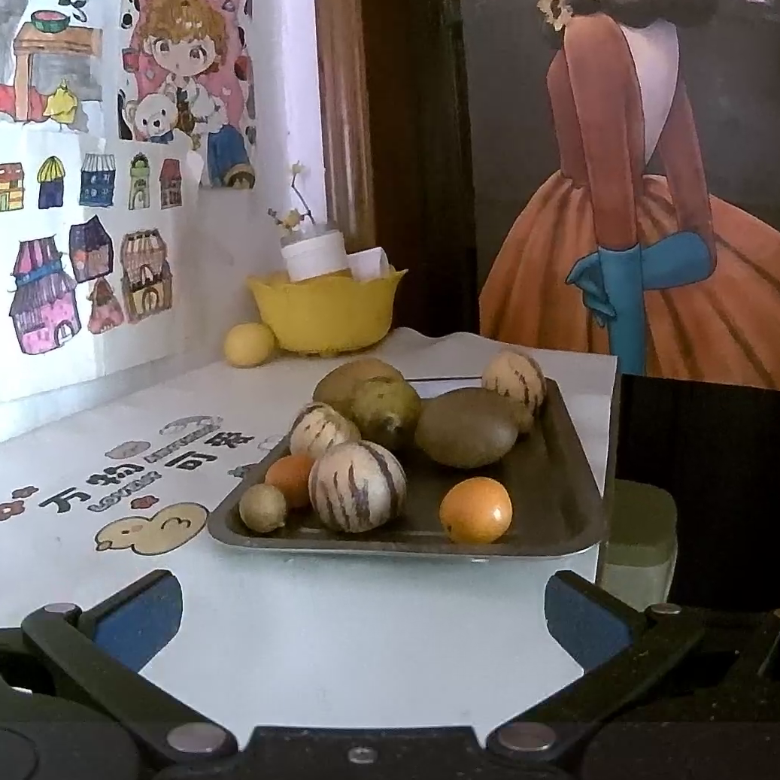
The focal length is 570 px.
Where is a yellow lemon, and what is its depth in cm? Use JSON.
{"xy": [250, 344], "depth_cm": 68.5}
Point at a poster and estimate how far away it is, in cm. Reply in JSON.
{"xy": [658, 223], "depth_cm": 79.2}
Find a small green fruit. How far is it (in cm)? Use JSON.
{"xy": [263, 507], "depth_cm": 29.8}
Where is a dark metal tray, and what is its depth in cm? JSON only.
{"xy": [564, 494], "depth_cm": 30.7}
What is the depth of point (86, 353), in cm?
53.2
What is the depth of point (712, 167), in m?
0.713
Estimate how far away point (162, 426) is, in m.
0.495
